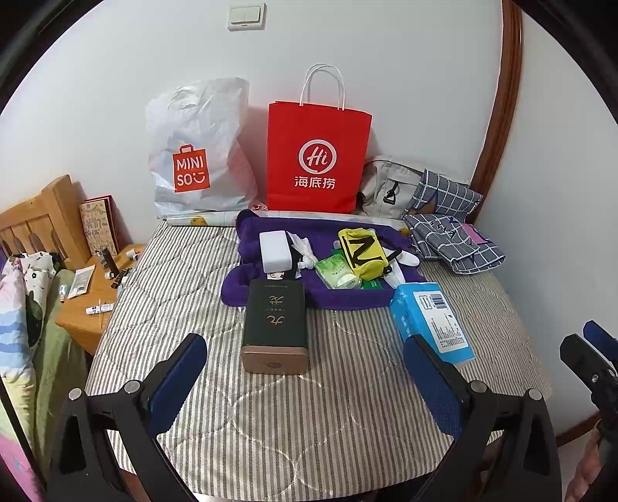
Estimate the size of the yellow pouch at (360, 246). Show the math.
Actual size ≈ 10.5 cm
Edges: (352, 228), (376, 278)
Apparent size = √((376 - 352)² + (278 - 228)²) = 55 px
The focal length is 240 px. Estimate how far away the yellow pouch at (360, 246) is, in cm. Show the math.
Depth = focal length × actual size / apparent size = 240 × 10.5 / 55 = 45.8 cm
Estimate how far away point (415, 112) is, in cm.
51.3
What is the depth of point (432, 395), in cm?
7.6
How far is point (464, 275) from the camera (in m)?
0.498
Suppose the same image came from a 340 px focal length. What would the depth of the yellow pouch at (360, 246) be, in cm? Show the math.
Depth = focal length × actual size / apparent size = 340 × 10.5 / 55 = 64.9 cm
